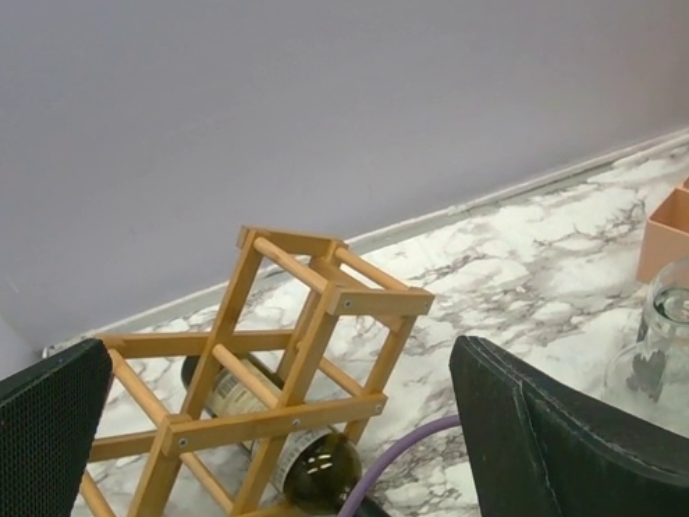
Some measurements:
Say whether pixel (306, 179) sits closer to the lens than pixel (74, 383) does. (Y/N)
N
Estimate how far from the lens pixel (167, 283) is. Answer in centimeters. Number only.
81.2
Please verify whether the lens is less than 200 cm from pixel (610, 63). (Y/N)
Y
